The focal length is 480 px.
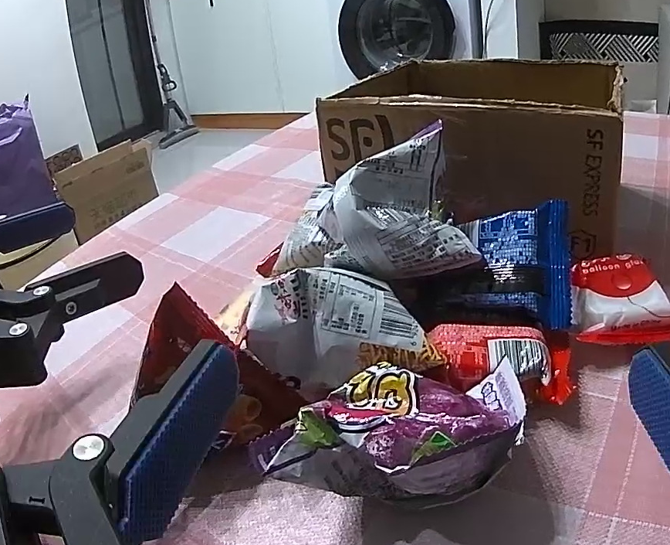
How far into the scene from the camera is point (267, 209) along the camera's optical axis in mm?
493

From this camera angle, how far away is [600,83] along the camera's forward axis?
36.3cm

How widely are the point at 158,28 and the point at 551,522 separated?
335.1 cm

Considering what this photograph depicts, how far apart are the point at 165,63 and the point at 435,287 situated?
321.6cm

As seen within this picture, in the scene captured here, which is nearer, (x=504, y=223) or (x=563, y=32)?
(x=504, y=223)

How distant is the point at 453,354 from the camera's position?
224mm

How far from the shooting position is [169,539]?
0.20 m

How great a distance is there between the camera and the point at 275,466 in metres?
0.17

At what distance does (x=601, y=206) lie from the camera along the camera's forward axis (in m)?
0.27

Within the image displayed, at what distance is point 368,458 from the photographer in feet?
0.54

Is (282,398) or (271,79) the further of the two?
(271,79)

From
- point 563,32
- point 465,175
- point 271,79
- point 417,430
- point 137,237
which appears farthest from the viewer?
point 271,79

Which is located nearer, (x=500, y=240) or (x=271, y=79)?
(x=500, y=240)

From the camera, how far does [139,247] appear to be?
0.48 m

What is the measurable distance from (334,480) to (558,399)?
0.373ft

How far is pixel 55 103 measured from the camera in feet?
5.59

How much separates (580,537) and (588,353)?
117mm

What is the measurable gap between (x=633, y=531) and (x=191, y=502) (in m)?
0.21

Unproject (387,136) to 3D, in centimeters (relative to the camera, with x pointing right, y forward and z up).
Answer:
(3.7, 33.7, 9.9)

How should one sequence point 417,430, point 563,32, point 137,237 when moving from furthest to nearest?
point 563,32
point 137,237
point 417,430

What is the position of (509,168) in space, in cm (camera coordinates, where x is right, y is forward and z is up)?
(11.4, 29.2, 6.8)

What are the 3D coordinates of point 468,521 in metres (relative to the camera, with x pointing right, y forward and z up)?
(0.053, 0.187, -0.114)

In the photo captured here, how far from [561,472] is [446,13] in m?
1.94
